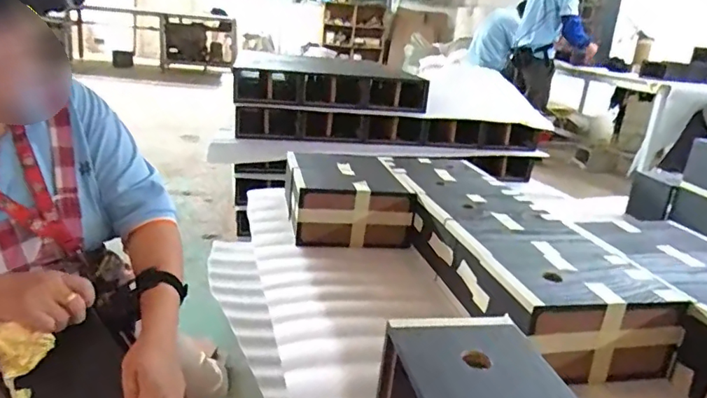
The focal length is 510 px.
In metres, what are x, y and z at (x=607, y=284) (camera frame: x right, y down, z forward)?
(0.324, 0.109, 0.657)

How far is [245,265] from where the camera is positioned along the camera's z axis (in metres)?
1.08

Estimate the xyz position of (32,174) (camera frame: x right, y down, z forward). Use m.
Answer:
(-0.448, -0.035, 0.718)

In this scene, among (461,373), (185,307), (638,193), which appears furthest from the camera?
(185,307)

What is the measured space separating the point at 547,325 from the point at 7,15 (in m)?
0.78

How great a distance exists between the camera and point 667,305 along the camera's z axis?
61.6cm

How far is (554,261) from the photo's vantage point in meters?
0.71

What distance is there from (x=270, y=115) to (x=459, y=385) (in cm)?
140.1

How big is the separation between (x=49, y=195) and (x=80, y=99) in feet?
0.53

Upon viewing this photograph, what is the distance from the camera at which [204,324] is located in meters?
1.54

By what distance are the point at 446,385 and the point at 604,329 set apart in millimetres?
283

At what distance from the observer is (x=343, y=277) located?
0.84 meters

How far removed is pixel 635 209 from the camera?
130.8cm

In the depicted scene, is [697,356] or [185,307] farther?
[185,307]

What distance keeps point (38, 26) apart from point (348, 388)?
633 millimetres

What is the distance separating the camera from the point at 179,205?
250.6 cm

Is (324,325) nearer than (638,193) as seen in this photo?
Yes

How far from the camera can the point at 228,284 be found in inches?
39.64

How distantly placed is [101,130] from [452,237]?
0.57 meters

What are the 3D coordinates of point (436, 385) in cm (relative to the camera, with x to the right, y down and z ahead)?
(6.9, 15.5, 42.9)

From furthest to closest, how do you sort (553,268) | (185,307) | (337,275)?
(185,307) → (337,275) → (553,268)

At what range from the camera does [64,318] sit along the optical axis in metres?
0.63
